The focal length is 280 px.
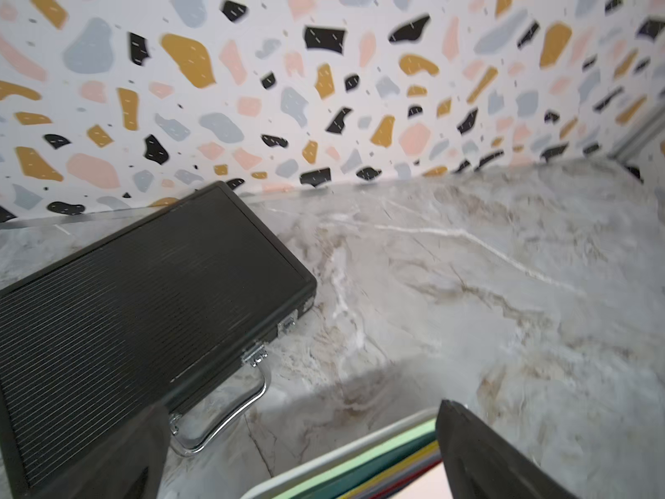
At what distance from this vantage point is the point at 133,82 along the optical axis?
0.302 meters

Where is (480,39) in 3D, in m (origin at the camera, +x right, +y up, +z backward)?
(0.194, 0.262, -0.406)

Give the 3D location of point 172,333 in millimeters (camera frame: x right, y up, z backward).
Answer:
(-155, -76, -252)

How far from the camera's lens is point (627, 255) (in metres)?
0.474

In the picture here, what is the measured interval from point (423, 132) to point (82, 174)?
519 millimetres

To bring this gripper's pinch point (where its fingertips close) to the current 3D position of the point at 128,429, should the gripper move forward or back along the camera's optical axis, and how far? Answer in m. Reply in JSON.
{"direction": "back", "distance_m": 0.021}

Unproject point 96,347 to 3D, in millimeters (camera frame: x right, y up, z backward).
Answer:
(-220, -85, -235)

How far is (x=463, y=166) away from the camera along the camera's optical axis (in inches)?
22.14

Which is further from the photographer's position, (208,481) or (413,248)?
(413,248)

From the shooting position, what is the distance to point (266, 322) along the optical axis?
27.4 cm

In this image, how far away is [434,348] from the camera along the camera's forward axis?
35.0 centimetres

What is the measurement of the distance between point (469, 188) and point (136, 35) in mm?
514

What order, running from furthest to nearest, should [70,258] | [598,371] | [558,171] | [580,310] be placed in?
1. [558,171]
2. [580,310]
3. [598,371]
4. [70,258]

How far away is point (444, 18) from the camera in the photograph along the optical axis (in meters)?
0.371

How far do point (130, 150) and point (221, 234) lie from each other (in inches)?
7.07

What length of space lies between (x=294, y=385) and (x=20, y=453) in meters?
0.231

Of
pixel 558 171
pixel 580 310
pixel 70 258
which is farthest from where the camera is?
pixel 558 171

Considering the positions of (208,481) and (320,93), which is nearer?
(208,481)

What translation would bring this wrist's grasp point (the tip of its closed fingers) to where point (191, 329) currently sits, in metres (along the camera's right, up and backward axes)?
(-0.128, -0.019, -0.163)

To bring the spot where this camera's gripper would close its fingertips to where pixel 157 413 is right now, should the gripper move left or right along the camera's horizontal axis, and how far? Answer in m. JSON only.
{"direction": "left", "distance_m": 0.046}

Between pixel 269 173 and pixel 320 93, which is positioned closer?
pixel 320 93

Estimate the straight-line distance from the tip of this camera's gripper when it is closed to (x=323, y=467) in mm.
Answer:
158

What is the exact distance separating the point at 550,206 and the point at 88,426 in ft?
2.224

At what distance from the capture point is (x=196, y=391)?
24.2 cm

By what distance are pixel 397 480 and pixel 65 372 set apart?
0.292 meters

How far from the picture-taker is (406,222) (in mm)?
458

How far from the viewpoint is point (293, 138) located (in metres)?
0.424
